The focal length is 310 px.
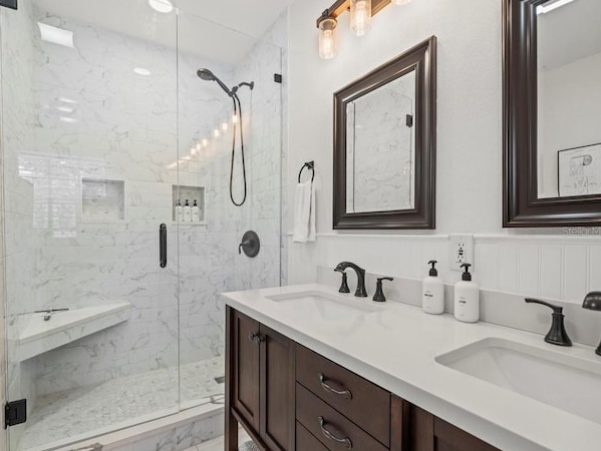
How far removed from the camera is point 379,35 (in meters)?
1.45

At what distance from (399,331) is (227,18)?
2.40m

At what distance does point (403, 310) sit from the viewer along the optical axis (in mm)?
1160

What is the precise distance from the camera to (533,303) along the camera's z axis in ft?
2.92

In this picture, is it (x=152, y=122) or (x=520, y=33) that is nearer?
(x=520, y=33)

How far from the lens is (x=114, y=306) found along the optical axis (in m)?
2.25

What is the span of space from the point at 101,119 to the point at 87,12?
688 millimetres

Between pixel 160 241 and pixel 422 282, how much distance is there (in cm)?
195

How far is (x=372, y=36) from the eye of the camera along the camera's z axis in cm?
148

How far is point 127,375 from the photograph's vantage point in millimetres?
2244

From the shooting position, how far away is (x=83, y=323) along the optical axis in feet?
6.62

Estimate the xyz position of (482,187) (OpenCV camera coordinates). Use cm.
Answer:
(60, -12, 105)

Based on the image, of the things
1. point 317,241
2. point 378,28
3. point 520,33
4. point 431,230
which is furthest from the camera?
point 317,241

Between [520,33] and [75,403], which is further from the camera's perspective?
[75,403]

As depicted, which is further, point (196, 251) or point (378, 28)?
point (196, 251)

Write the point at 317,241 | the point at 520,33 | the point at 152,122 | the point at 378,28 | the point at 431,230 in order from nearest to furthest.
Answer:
the point at 520,33
the point at 431,230
the point at 378,28
the point at 317,241
the point at 152,122

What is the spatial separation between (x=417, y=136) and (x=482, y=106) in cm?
25

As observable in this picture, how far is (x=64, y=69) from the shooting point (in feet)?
6.90

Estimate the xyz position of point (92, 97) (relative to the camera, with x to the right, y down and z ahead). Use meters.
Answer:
(-1.49, -0.92, 2.22)

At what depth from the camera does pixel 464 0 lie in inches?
44.2

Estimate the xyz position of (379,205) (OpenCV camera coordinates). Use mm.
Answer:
(361, -88, 1438)

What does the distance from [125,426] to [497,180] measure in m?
2.07

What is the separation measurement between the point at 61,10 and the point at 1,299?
74.6 inches
